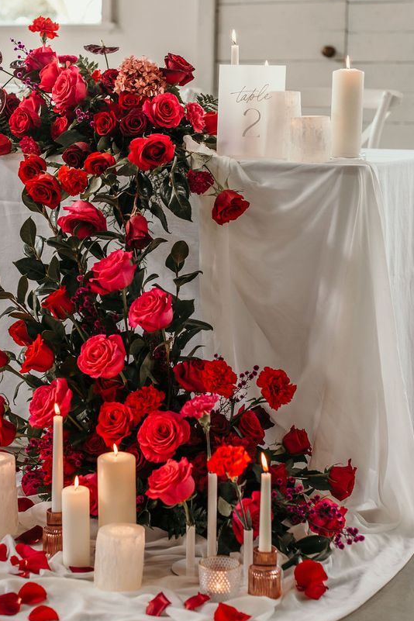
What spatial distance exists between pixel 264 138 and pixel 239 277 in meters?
0.28

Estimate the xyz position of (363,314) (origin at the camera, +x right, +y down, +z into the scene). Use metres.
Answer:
(0.28, 0.01, 1.81)

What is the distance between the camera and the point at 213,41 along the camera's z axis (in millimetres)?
4064

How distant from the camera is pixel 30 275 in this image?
188cm

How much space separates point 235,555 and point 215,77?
9.13ft

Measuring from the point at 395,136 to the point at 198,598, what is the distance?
9.00 feet

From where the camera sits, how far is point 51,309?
5.94 feet

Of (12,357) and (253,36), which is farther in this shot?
(253,36)

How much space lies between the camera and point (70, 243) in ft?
5.99

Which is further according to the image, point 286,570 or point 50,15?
point 50,15

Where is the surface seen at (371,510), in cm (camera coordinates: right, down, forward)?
(31, 38, 188)

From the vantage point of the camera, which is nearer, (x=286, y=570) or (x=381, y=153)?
(x=286, y=570)

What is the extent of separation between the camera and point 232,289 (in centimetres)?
195

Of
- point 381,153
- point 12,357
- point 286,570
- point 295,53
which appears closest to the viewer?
point 286,570

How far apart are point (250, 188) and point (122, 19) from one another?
260 cm

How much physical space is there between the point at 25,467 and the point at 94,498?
31 cm

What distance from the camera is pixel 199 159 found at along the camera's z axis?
185 centimetres

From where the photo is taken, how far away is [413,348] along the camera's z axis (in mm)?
2236

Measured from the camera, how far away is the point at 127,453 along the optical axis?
1.71 metres

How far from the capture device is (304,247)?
74.5 inches

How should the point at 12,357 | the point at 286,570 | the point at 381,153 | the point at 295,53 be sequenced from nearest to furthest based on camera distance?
1. the point at 286,570
2. the point at 12,357
3. the point at 381,153
4. the point at 295,53

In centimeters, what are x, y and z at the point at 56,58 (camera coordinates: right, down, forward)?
(-32, -54, 208)

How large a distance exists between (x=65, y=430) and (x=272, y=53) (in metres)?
2.60
